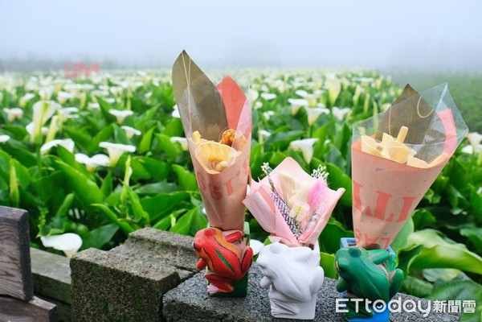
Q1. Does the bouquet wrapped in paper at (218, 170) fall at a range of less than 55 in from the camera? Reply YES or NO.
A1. YES

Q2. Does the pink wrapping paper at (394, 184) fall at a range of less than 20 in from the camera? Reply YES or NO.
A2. NO

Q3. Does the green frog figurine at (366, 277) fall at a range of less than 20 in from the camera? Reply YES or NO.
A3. NO

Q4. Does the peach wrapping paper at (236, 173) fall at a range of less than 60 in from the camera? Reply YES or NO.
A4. YES

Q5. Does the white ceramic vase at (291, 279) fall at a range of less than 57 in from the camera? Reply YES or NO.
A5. YES

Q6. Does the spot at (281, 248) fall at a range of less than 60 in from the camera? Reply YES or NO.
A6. YES

